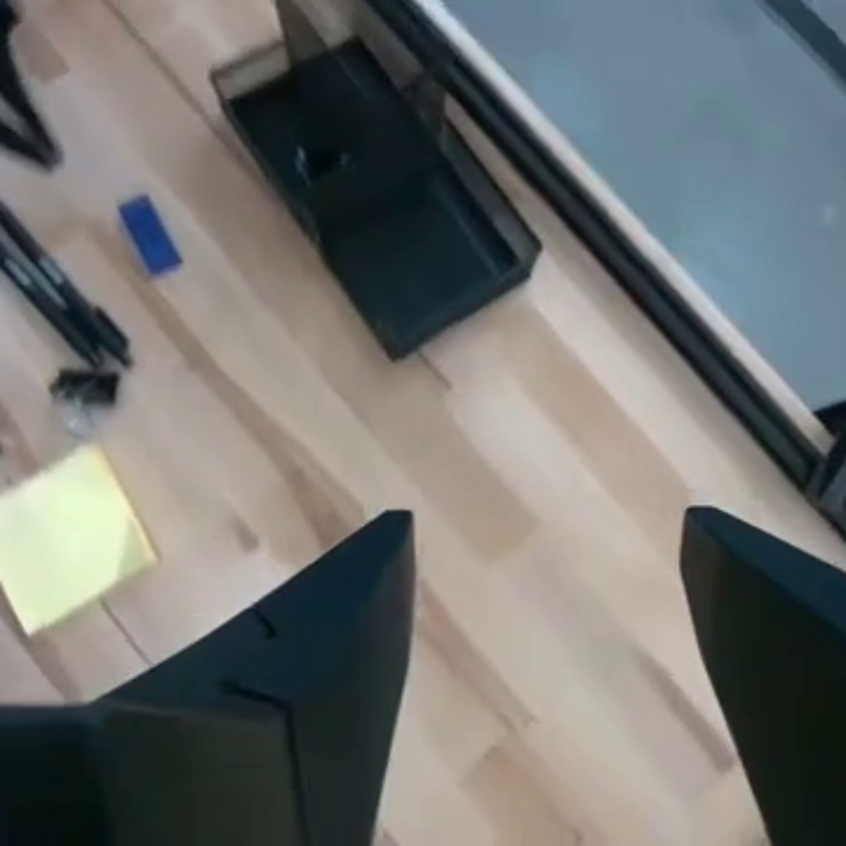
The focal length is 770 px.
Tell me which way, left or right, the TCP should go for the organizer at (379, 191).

left

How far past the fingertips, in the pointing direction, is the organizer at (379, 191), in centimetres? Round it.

40

